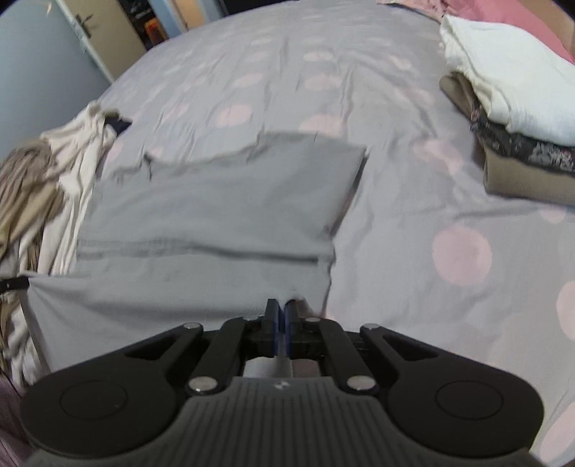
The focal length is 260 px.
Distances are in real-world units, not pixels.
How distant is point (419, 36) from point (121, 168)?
81.1cm

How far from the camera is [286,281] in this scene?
272 millimetres

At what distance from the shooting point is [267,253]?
0.938ft

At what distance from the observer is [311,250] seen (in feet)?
0.899

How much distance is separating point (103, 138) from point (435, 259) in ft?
2.406

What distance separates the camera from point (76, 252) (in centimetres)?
37.6

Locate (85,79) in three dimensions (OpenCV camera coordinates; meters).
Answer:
(-1.507, -1.257, 1.351)

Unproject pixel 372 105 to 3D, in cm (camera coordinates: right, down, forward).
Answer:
(14.4, -22.2, 37.6)

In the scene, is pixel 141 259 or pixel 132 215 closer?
pixel 141 259

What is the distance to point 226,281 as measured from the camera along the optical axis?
289mm

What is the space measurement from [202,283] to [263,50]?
0.661 meters

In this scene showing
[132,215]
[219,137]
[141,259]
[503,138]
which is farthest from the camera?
[219,137]

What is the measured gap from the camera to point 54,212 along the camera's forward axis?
42.0 centimetres

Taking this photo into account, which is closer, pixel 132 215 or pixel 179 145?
pixel 132 215

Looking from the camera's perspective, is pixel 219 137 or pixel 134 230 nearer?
pixel 134 230

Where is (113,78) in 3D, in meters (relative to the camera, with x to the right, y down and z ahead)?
(-1.347, -1.315, 1.533)

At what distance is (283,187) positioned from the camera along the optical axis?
322 millimetres

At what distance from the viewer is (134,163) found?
46.7 centimetres

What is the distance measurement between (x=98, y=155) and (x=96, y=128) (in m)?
0.097

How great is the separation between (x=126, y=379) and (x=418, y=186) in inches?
12.65

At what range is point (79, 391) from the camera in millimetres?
43

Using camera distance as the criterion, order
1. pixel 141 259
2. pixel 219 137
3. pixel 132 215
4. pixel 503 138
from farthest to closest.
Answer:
pixel 219 137 → pixel 132 215 → pixel 141 259 → pixel 503 138

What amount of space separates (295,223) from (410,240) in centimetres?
12.4
